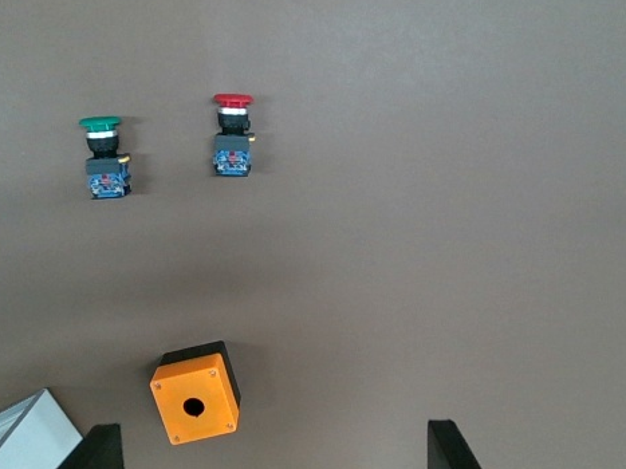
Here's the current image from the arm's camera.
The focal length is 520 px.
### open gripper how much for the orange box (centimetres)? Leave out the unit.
8.6

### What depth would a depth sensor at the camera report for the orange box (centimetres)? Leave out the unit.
53.0

